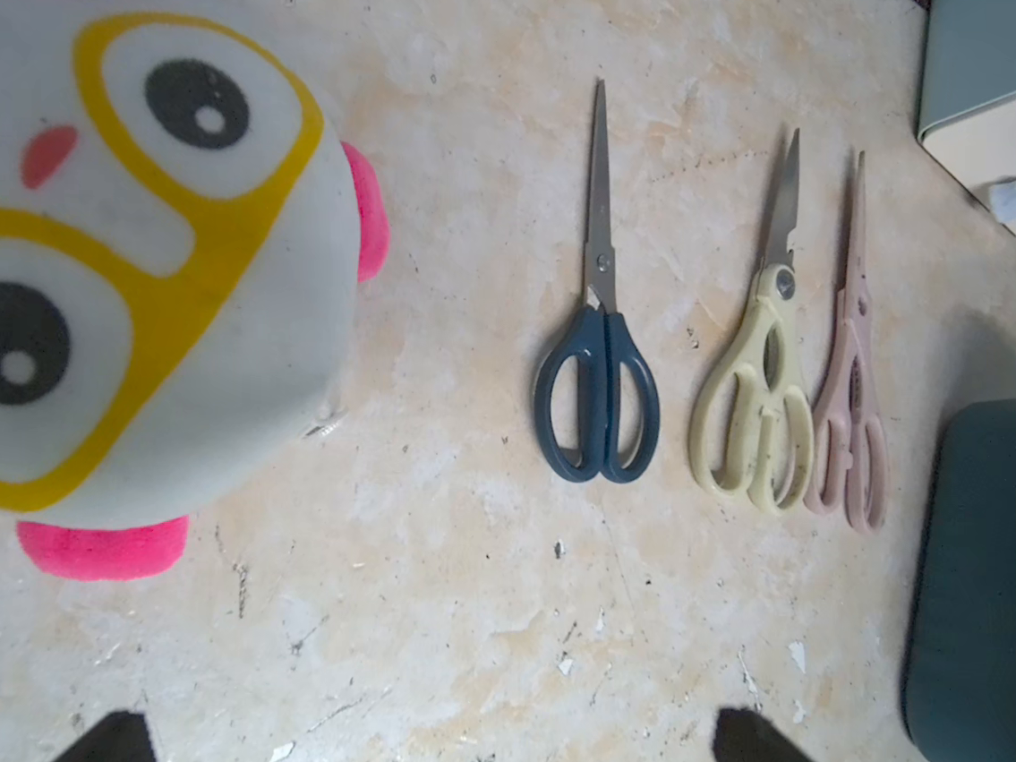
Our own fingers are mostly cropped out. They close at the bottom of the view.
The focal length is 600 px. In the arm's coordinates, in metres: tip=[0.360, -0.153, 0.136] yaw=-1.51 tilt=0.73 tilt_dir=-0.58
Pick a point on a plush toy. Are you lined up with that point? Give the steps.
Plush toy: pixel (62, 208)
Where the gripper would land if lowered straight down: (273, 595)
Error right in the image ≈ -0.058 m
Error up in the image ≈ 0.084 m
Image right, in the arm's axes = (cos(yaw), sin(yaw)) = (cos(-1.51), sin(-1.51)) = (0.061, -0.998)
Image up, in the arm's axes = (-sin(yaw), cos(yaw)) = (0.998, 0.061)
Move = error right × image right + error up × image up = -0.058 × (0.061, -0.998) + 0.084 × (0.998, 0.061) = (0.080, 0.063) m
Goal = tip + move = (0.360, -0.153) + (0.080, 0.063) = (0.440, -0.090) m
Distance to move = √(0.080² + 0.063²) = 0.102 m
Lined up (within 0.02 m)? 0.102 ≥ 0.02, so no
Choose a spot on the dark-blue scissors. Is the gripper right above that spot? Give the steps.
Dark-blue scissors: pixel (599, 338)
Where the gripper would land if lowered straight down: (273, 595)
Error right in the image ≈ 0.132 m
Error up in the image ≈ 0.091 m
Image right, in the arm's axes = (cos(yaw), sin(yaw)) = (cos(-1.51), sin(-1.51)) = (0.061, -0.998)
Image up, in the arm's axes = (-sin(yaw), cos(yaw)) = (0.998, 0.061)
Move = error right × image right + error up × image up = 0.132 × (0.061, -0.998) + 0.091 × (0.998, 0.061) = (0.099, -0.126) m
Goal = tip + move = (0.360, -0.153) + (0.099, -0.126) = (0.459, -0.279) m
Distance to move = √(0.099² + (-0.126)²) = 0.160 m
Lined up (within 0.02 m)? 0.160 ≥ 0.02, so no
